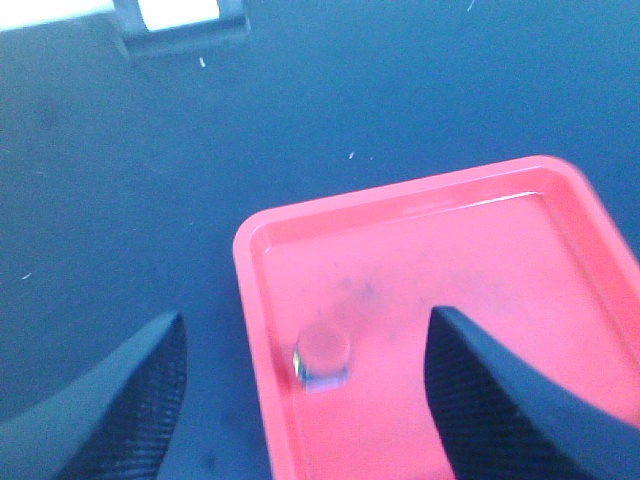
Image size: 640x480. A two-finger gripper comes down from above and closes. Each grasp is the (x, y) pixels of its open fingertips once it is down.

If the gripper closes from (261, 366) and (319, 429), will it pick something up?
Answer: No

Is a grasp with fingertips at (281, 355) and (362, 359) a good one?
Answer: Yes

